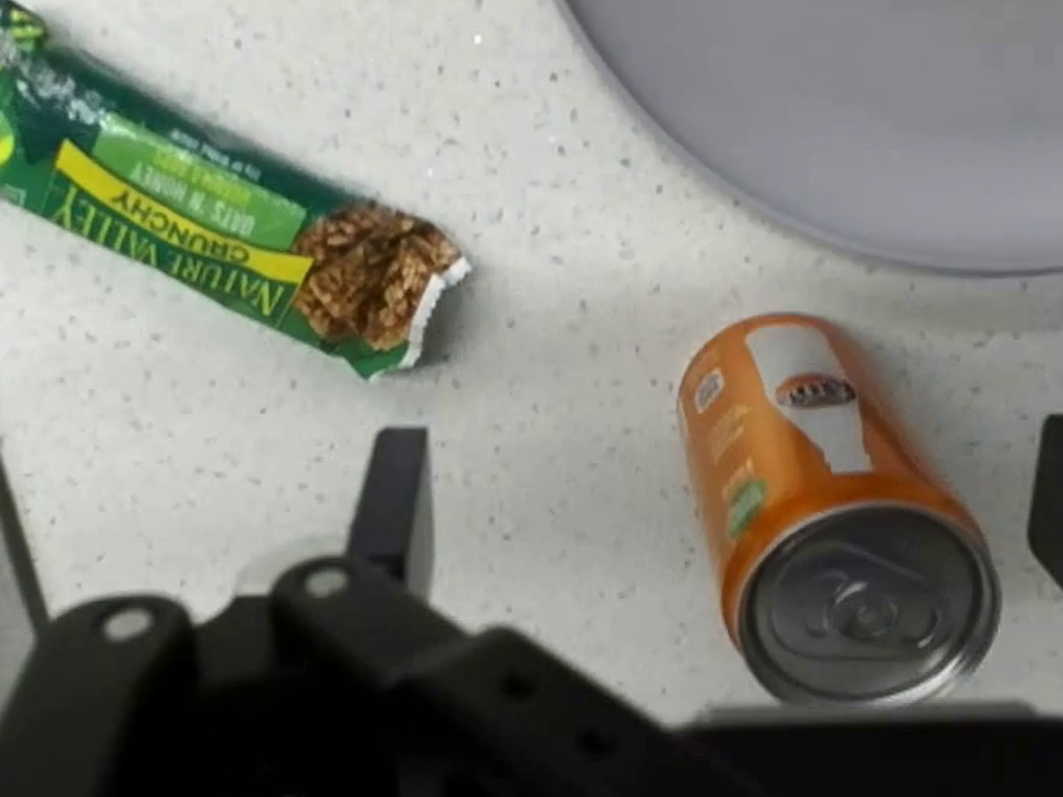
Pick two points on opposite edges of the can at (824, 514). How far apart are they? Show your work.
True span ≈ 5.3 cm
Opposite edges: (719, 583), (919, 454)
Span in the image = √((919 - 719)² + (583 - 454)²) = 238 px
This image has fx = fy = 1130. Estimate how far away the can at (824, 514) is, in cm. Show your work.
Distance = focal length · true span / span in the image = 1130 · 5.3 / 238 = 25.2 cm
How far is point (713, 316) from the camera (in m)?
0.315
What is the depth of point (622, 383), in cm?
32.4
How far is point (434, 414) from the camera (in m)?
0.329
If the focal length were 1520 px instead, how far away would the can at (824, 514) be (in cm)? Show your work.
Distance = focal length · true span / span in the image = 1520 · 5.3 / 238 = 33.8 cm
